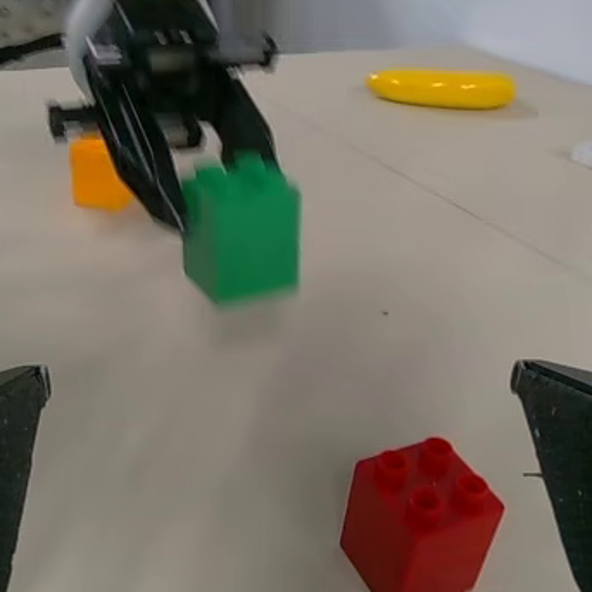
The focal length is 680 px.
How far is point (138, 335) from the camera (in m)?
0.31
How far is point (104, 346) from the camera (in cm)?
30.1
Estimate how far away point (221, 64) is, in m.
0.28
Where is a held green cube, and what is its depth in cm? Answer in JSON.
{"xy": [240, 230], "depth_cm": 23.8}
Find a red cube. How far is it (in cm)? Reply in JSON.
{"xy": [421, 527], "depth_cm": 18.1}
